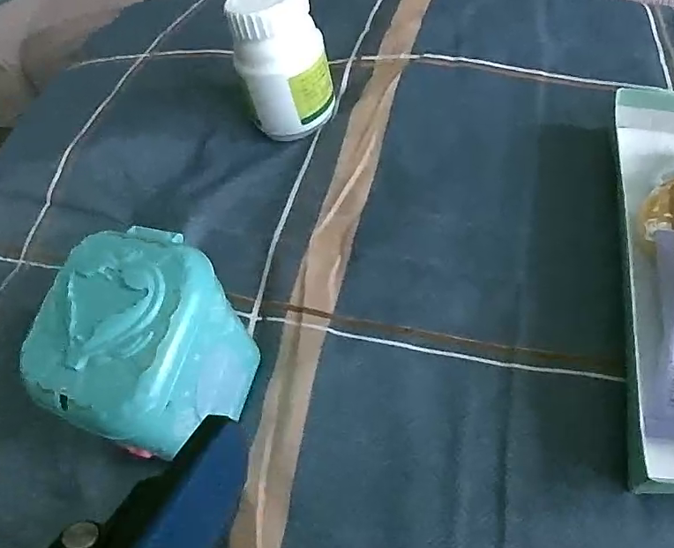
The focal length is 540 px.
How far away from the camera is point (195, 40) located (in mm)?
448

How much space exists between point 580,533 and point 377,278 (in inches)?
6.19

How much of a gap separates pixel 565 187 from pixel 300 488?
21.3 cm

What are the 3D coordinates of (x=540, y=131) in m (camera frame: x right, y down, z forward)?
(0.124, -0.090, 0.311)

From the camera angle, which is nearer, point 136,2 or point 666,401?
point 666,401

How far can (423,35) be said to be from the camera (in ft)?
1.261

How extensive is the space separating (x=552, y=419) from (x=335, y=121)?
23.3 cm

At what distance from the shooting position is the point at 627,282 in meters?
0.222

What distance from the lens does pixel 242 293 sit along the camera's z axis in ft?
0.955

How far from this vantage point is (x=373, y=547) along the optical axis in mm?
203

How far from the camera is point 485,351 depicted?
0.242m

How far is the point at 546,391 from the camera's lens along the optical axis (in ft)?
0.736

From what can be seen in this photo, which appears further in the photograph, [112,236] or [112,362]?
[112,236]

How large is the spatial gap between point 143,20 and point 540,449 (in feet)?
1.780

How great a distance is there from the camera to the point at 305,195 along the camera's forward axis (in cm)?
31.9

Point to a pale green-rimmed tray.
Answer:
(632, 280)

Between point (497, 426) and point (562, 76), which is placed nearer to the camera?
point (497, 426)

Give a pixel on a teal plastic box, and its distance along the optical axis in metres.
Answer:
(138, 341), 0.190 metres

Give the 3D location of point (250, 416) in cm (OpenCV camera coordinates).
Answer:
(-4.2, 6.6, 24.9)

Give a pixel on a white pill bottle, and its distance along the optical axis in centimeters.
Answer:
[284, 59], 30.6 centimeters
